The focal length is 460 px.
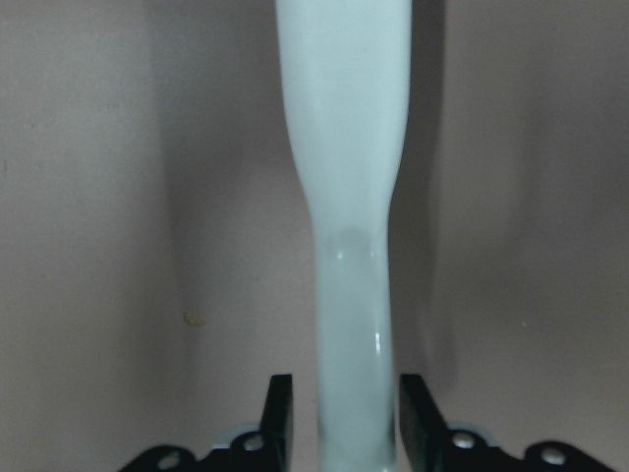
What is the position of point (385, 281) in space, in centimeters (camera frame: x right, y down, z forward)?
(2.0, 1.3, 13.6)

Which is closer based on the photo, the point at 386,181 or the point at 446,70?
the point at 386,181

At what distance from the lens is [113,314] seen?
215mm

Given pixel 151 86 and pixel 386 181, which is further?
pixel 151 86

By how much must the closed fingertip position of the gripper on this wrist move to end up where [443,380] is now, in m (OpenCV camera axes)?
(0.047, 0.009, 0.054)

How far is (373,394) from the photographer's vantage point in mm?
135

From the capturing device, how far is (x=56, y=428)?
9.12 inches

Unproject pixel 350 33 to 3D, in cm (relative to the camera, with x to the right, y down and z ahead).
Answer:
(0.9, -5.7, 12.8)

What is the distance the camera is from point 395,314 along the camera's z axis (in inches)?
8.17

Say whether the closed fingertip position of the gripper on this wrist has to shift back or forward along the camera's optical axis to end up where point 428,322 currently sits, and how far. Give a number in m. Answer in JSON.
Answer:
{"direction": "forward", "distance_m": 0.048}

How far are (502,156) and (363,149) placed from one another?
88mm

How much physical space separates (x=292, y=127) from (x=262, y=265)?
8.6cm

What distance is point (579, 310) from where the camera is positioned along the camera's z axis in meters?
0.20

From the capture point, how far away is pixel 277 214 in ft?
0.65

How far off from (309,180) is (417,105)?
0.254 ft

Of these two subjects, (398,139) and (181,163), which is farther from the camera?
(181,163)

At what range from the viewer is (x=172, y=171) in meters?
0.20

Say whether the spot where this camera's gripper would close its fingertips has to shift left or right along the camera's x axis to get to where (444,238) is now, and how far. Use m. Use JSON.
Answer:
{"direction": "right", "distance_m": 0.043}

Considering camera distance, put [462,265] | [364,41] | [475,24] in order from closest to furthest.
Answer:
[364,41], [475,24], [462,265]

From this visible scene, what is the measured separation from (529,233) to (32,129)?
218 mm

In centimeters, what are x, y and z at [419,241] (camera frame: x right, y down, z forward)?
(4.5, 0.2, 19.9)

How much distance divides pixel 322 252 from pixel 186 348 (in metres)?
0.12

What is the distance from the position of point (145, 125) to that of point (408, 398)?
0.489 ft

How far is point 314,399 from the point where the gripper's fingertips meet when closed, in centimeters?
6.6

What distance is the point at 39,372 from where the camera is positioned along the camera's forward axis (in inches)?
8.83

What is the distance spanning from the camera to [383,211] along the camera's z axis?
13.4cm

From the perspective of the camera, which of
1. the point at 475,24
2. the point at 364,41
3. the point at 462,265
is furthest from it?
the point at 462,265
